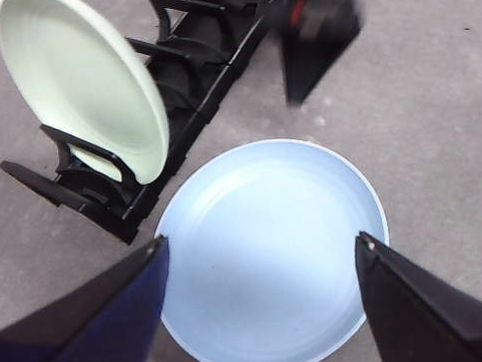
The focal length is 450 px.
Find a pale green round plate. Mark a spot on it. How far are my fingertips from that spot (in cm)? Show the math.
Where the fingertips would meet: pixel (261, 249), depth ≈ 13.3 cm
Pale green round plate: pixel (81, 78), depth ≈ 43.4 cm
Ahead = object depth - fingertip depth = 43.4 - 13.3 = 30.1 cm
Right of the fingertips ≈ -17.2 cm
Down from the fingertips ≈ -10.1 cm
Distance = √(ahead² + right² + down²) = √(30.1² + (-17.2)² + (-10.1)²) = 36.1 cm
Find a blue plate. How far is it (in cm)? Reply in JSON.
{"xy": [262, 227], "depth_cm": 40.3}
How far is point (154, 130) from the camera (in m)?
0.404
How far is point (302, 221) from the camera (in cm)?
39.4
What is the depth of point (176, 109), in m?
0.487
